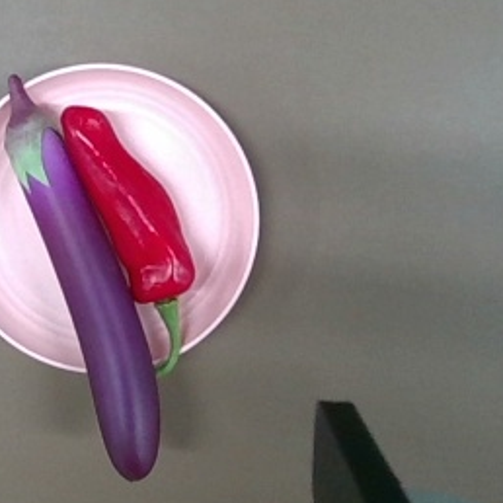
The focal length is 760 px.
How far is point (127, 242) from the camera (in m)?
0.46
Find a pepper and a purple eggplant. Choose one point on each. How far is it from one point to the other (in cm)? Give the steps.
Pepper: pixel (137, 209), depth: about 45.9 cm
Purple eggplant: pixel (106, 324), depth: about 44.7 cm
Offset in the image plane: about 7.0 cm
Depth offset = 45.9 - 44.7 = 1.2 cm
Straight-line distance = sqrt(offset in the image plane^2 + depth offset^2) = sqrt(7.0^2 + 1.2^2) = 7.1 cm
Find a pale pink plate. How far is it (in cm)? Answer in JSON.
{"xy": [166, 125], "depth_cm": 48.9}
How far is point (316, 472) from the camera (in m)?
0.15
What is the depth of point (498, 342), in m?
0.51
